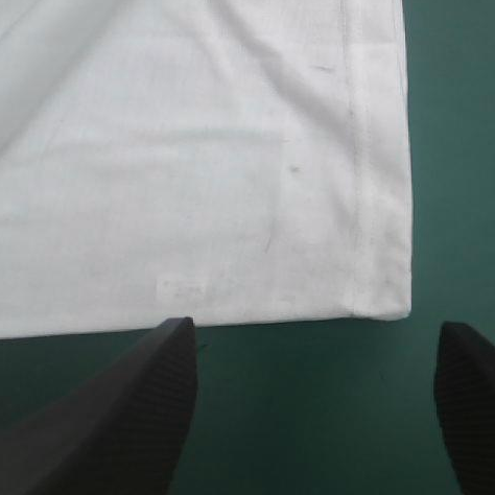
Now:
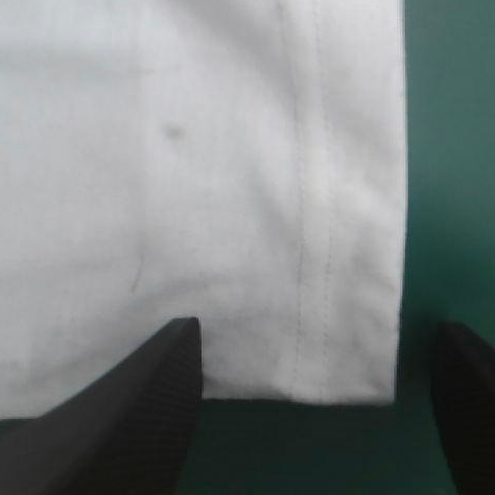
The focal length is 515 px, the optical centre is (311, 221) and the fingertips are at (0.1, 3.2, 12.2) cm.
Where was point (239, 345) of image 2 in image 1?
[321, 285]
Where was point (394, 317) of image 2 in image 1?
[408, 264]
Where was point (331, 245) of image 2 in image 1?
[373, 227]
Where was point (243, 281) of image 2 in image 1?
[324, 248]
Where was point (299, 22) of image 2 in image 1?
[360, 119]
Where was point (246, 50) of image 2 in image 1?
[333, 132]
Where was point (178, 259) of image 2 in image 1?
[290, 234]
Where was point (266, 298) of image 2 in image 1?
[337, 258]
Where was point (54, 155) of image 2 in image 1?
[235, 179]
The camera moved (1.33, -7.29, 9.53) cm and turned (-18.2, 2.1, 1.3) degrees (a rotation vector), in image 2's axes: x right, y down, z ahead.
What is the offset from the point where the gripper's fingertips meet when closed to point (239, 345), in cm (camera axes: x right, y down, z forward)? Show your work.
Match in image 1: (321, 285)
Lens distortion: small
Without the rotation = (321, 285) rotated by (18.2, -2.1, -1.3) degrees = (302, 120)
Parallax in y = 120 − 345 = -225 px
Pixels from centre = 120 − 221 = -101 px
Depth = (focal length × move down − pixels from centre × move ahead) / parallax = (515 × (-7.29) − (-101) × 9.53) / (-225) = (-3754.35 − (-962.53)) / (-225) = -2791.82 / (-225) = 12.4 cm
Right of the camera = (x − centre x) × depth / focal length = (239 − 311) × 12.4 / 515 = -1.7 cm
Down from the camera = (y − centre y) × depth / focal length = (345 − 221) × 12.4 / 515 = 3.0 cm
From the fingertips = (right, down, depth) − fingertips = (-1.7, 3.0, 12.4) − (0.1, 3.2, 12.2) = (-1.8, -0.2, 0.2) cm
Would the fingertips close on that exact spot? yes
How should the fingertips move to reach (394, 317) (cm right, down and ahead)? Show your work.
Match in image 1: (408, 264)
Lens distortion: small
Without the rotation = (408, 264) rotated by (18.2, -2.1, -1.3) degrees = (390, 96)
Parallax in y = 96 − 317 = -221 px
Pixels from centre = 96 − 221 = -125 px
Depth = (focal length × move down − pixels from centre × move ahead) / parallax = (515 × (-7.29) − (-125) × 9.53) / (-221) = (-3754.35 − (-1191.25)) / (-221) = -2563.1 / (-221) = 11.6 cm
Right of the camera = (x − centre x) × depth / focal length = (394 − 311) × 11.6 / 515 = 1.9 cm
Down from the camera = (y − centre y) × depth / focal length = (317 − 221) × 11.6 / 515 = 2.2 cm
From the fingertips = (right, down, depth) − fingertips = (1.9, 2.2, 11.6) − (0.1, 3.2, 12.2) = (1.8, -1.0, -0.6) cm
Would the fingertips close on that exact spot? maybe
